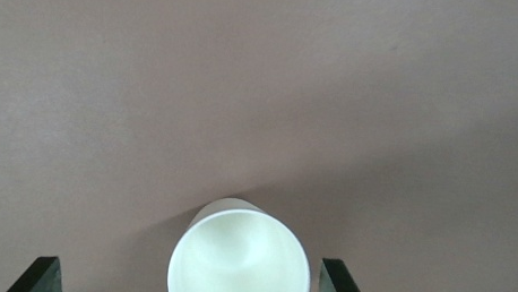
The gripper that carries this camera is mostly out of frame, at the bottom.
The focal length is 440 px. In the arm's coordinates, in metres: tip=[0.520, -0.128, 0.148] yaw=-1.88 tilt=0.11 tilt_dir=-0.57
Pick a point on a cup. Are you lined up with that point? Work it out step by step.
Cup: at (238, 266)
Spot straight below the gripper: (197, 209)
Offset right in the picture ≈ 0.028 m
Offset up in the picture ≈ -0.045 m
Picture right, in the arm's axes = (cos(yaw), sin(yaw)) = (cos(-1.88), sin(-1.88)) = (-0.304, -0.953)
Picture up, in the arm's axes = (-sin(yaw), cos(yaw)) = (0.953, -0.304)
Move = offset right × picture right + offset up × picture up = 0.028 × (-0.304, -0.953) + (-0.045) × (0.953, -0.304) = (-0.051, -0.013) m
Goal = tip + move = (0.520, -0.128) + (-0.051, -0.013) = (0.469, -0.141) m
Length of the move = √((-0.051)² + (-0.013)²) = 0.053 m
Lined up (within 0.02 m)? 0.053 ≥ 0.02, so no
